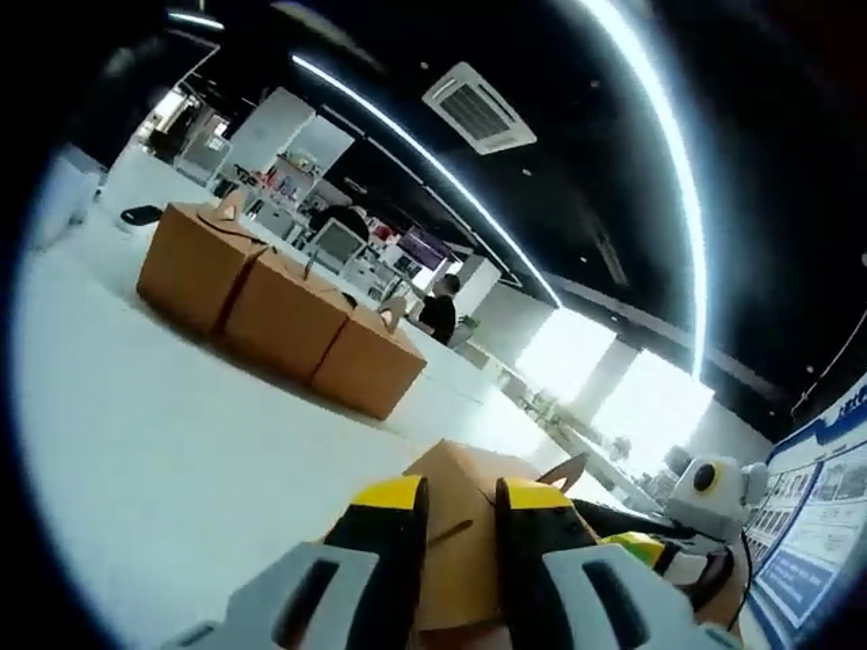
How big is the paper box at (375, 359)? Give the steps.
Actual size ≈ 9.5 cm
Endpoints: (348, 405), (396, 325)
Size in pixels = √((396 − 348)² + (405 − 325)²) = 93 px
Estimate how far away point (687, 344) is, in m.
2.927
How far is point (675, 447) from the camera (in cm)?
291.8
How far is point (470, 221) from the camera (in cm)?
497.7
